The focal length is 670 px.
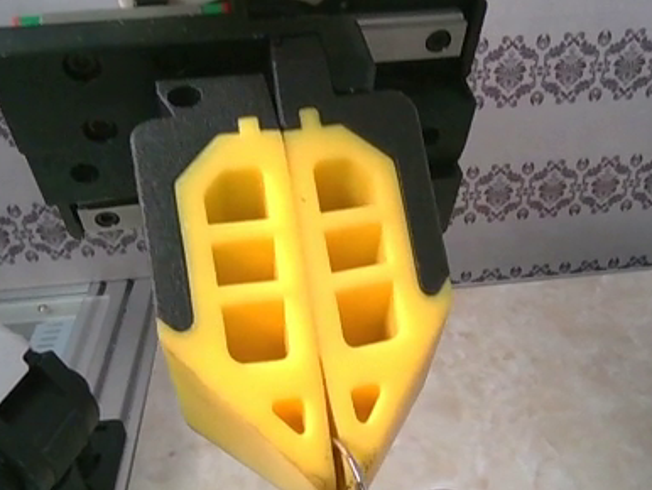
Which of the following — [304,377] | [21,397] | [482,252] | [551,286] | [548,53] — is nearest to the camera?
[304,377]

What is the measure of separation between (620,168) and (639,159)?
2.1cm

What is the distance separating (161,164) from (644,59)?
0.657 meters

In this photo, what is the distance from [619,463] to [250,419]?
479mm

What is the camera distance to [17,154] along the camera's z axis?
0.661 meters

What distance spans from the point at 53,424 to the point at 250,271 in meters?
0.343

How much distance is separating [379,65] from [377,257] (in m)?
0.054

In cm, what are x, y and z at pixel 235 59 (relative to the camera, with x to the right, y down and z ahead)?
(-1.7, -3.6, 13.2)

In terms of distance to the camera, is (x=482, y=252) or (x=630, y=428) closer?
(x=630, y=428)

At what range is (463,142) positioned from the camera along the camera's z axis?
0.168 meters

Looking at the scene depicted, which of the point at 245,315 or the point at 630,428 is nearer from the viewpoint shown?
the point at 245,315

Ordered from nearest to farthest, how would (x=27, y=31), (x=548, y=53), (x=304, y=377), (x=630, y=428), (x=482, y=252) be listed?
(x=304, y=377), (x=27, y=31), (x=630, y=428), (x=548, y=53), (x=482, y=252)

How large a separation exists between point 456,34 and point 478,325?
0.524 metres

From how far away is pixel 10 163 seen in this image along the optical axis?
665 millimetres

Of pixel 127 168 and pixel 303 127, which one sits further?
pixel 127 168

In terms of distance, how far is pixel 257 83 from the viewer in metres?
0.129

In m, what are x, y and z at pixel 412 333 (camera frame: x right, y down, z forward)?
(0.015, 0.015, 0.112)

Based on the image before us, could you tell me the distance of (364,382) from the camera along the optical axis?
10.8cm

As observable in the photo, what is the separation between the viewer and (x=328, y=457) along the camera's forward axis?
0.104 m

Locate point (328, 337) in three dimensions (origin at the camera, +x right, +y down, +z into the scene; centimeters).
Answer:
(0.0, 1.5, 11.0)

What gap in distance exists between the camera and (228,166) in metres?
0.117

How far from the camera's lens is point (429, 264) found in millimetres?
117

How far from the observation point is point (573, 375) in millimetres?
577
